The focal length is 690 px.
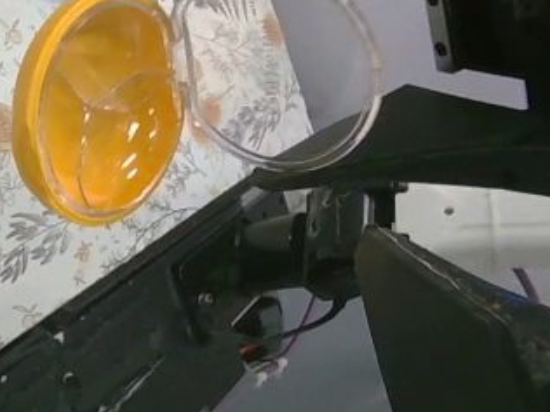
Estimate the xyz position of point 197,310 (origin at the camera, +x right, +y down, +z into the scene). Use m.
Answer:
(-0.061, 0.080, 0.529)

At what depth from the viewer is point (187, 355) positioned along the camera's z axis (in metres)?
0.517

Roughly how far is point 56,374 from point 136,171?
0.230 metres

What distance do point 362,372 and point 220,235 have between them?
0.315 metres

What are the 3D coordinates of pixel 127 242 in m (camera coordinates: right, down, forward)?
(-0.104, 0.026, 0.475)

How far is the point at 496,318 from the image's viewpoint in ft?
0.320

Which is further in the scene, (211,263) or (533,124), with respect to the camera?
(211,263)

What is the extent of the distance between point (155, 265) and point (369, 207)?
0.164m

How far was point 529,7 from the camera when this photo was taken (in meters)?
0.216

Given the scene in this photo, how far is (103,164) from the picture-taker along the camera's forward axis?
21.4 cm

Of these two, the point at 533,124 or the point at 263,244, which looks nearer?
the point at 533,124

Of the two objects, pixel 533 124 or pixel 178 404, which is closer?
pixel 533 124

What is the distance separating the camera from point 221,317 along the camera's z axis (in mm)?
553

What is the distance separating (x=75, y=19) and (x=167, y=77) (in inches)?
1.97

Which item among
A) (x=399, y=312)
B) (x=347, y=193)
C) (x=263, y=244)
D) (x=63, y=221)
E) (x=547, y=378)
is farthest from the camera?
(x=263, y=244)

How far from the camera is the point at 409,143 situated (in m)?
0.232

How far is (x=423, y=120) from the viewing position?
0.792 feet

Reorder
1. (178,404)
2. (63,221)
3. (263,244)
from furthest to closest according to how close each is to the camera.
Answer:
1. (263,244)
2. (178,404)
3. (63,221)

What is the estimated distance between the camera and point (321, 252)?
52.3 cm

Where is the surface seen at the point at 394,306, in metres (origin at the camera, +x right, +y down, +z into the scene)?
(0.021, 0.018, 0.132)

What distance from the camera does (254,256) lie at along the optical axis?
0.575m

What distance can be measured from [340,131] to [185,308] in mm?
314

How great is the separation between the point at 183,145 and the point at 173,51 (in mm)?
340
